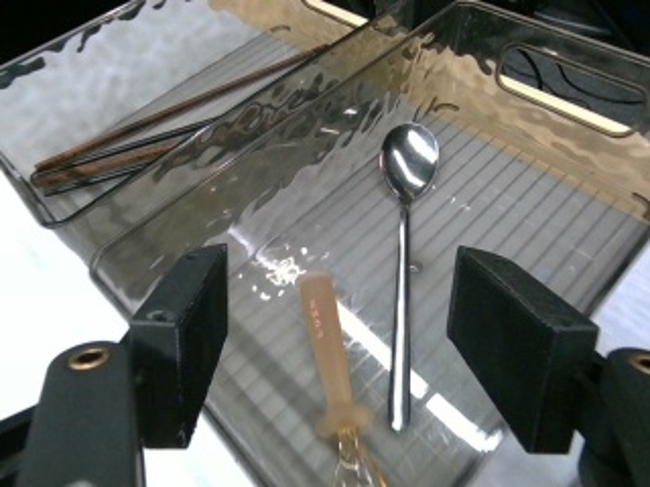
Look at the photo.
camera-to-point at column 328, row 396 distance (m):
0.213
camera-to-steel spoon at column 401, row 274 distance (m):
0.246
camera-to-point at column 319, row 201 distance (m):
0.282
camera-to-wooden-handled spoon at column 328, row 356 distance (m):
0.224
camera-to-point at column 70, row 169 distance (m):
0.312
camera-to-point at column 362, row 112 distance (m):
0.264
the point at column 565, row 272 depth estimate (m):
0.241
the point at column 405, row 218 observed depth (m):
0.268
